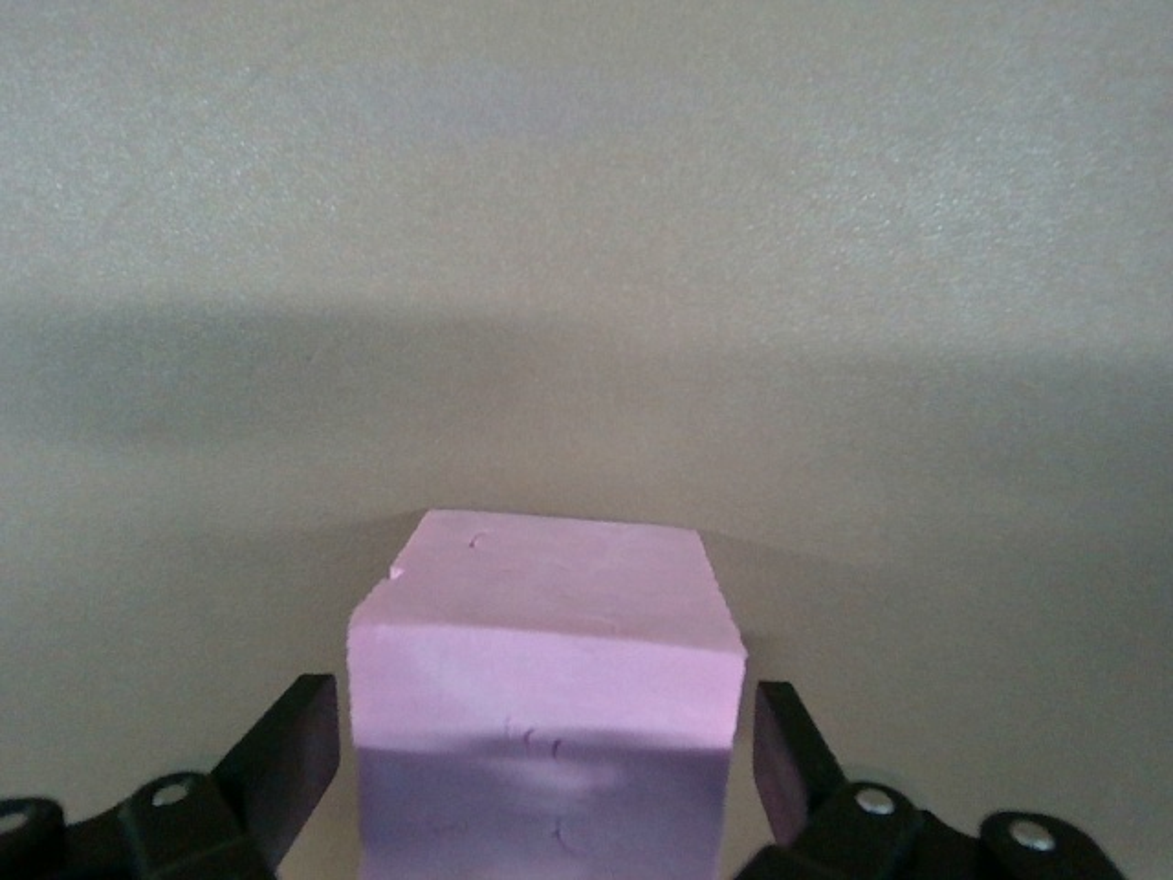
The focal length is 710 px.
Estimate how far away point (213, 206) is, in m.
0.15
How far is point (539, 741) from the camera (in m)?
0.11
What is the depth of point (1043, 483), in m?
0.16
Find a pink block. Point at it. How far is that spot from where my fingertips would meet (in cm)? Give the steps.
Where the fingertips would meet: pixel (547, 716), depth ≈ 16.4 cm
Pink block: pixel (550, 734), depth ≈ 11.3 cm
Forward = object depth − fingertip depth = 11.3 − 16.4 = -5.1 cm
Right of the fingertips ≈ 0.4 cm
Down from the fingertips ≈ -1.6 cm
Straight-line distance = √(forward² + right² + down²) = √((-5.1)² + 0.4² + (-1.6)²) = 5.4 cm
